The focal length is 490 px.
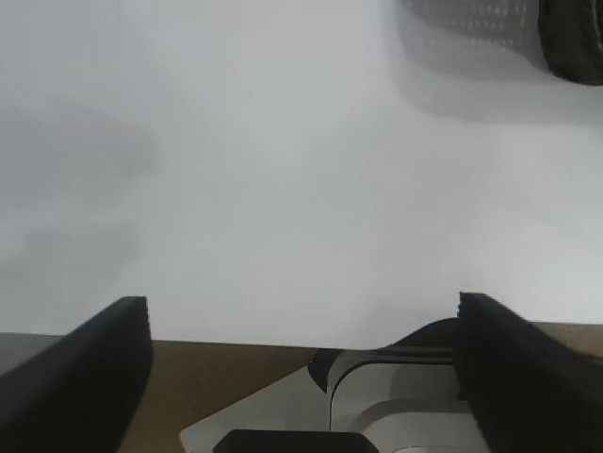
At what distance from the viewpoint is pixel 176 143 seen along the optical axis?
1.027 feet

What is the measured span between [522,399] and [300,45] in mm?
274

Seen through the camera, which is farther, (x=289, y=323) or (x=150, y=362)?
(x=289, y=323)

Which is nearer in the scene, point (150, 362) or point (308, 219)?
point (150, 362)

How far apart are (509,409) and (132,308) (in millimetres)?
82

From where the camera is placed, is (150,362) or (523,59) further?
(523,59)

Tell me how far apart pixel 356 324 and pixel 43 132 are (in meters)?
0.231

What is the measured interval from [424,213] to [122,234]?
0.635 ft

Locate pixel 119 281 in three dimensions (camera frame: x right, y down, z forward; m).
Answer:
(-0.117, 0.042, 0.305)

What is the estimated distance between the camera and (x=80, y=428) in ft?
0.266

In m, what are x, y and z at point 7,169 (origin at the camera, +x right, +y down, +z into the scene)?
(-0.187, -0.028, 0.306)

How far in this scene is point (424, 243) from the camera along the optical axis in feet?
1.034

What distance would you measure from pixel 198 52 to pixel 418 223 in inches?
7.15

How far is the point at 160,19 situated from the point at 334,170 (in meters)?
0.150

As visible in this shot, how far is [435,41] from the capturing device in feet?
1.072

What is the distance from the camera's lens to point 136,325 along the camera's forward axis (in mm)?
107

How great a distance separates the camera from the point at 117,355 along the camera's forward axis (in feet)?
0.319

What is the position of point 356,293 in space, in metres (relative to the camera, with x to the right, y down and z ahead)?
(0.032, 0.050, 0.310)

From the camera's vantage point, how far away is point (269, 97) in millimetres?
319

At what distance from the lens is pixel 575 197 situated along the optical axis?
322 mm

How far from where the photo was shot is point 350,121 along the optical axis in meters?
0.320
